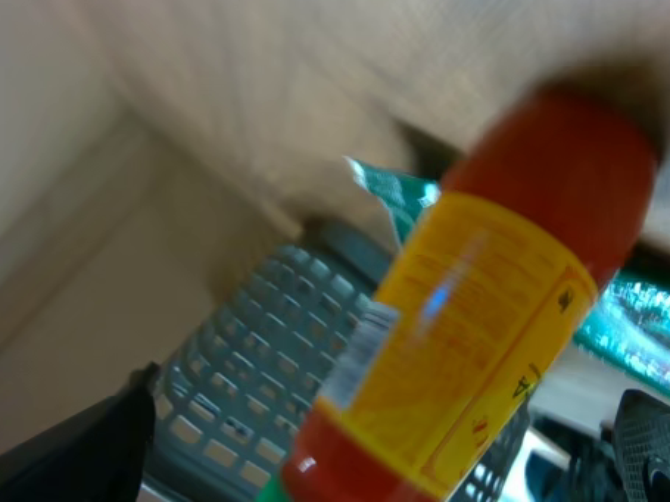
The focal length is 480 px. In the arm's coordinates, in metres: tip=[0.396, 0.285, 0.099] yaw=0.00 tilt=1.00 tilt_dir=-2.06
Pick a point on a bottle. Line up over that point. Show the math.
Bottle: at (524, 237)
Spot straight below the gripper: (636, 45)
Error right in the picture ≈ 0.005 m (measured in the arm's xy plane; from this camera angle, the point appears left of the landing spot)
Error up in the picture ≈ -0.020 m
Picture right, in the arm's axes = (cos(yaw), sin(yaw)) = (cos(0.00), sin(0.00)) = (1.000, 0.000)
Picture up, in the arm's axes = (-sin(yaw), cos(yaw)) = (0.000, 1.000)
Move = error right × picture right + error up × picture up = 0.005 × (1.000, 0.000) + (-0.020) × (0.000, 1.000) = (0.005, -0.020) m
Goal = tip + move = (0.396, 0.285) + (0.005, -0.020) = (0.401, 0.265) m
Distance to move = √(0.005² + (-0.020)²) = 0.021 m
Already lined up (within 0.02 m)? 0.021 ≥ 0.02, so no
